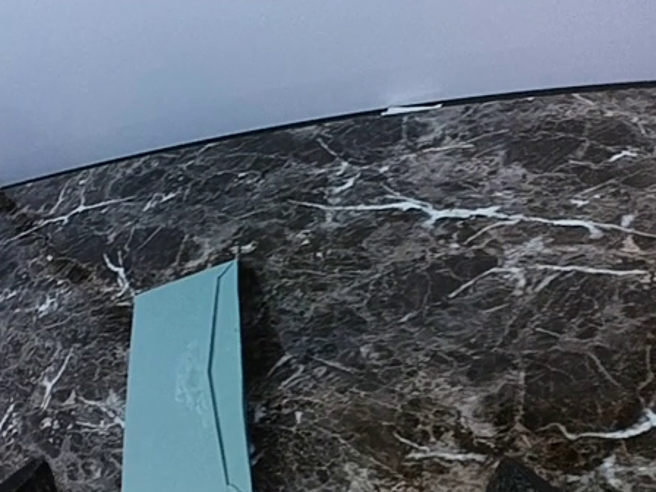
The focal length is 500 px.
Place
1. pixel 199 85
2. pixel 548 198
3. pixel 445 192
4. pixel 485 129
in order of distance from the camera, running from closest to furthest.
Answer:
1. pixel 548 198
2. pixel 445 192
3. pixel 485 129
4. pixel 199 85

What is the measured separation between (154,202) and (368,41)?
0.301 metres

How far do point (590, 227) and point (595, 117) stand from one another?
131 mm

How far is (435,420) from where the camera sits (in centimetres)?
30.0

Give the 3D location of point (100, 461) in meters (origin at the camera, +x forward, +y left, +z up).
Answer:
(0.354, 0.182, -0.178)

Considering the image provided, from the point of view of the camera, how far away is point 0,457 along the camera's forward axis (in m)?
0.386

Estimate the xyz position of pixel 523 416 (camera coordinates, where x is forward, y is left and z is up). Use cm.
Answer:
(28.2, -12.2, -10.4)

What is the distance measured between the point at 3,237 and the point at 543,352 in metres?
0.730

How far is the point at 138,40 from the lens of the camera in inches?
20.65

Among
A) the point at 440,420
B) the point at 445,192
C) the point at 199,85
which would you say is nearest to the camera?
the point at 440,420

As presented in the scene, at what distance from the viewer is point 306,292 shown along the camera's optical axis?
1.315 feet

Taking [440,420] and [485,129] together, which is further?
[485,129]

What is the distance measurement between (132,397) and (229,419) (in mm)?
98

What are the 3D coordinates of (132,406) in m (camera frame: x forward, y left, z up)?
(0.379, 0.160, -0.134)

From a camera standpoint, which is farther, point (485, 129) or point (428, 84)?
point (428, 84)

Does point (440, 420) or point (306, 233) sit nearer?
point (440, 420)

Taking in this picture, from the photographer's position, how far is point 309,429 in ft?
1.063

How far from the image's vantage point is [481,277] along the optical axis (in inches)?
14.00

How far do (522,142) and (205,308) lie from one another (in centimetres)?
31.5

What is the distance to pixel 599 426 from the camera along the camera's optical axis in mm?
260

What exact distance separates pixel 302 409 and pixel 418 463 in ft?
0.299

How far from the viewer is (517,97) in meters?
0.462

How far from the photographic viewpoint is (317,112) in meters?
0.568
